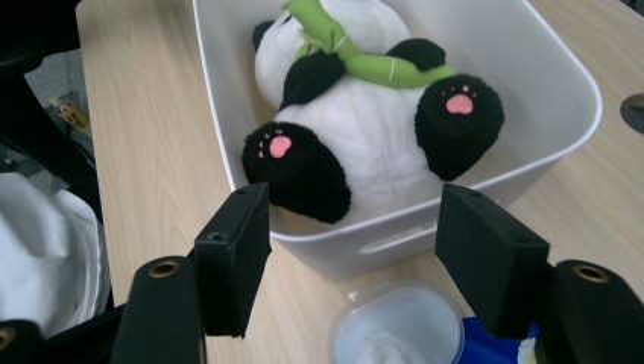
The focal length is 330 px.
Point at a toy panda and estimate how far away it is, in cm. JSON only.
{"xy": [388, 123], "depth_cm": 20.9}
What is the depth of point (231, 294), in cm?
7.0
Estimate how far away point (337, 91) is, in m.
0.22
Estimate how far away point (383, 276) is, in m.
0.27
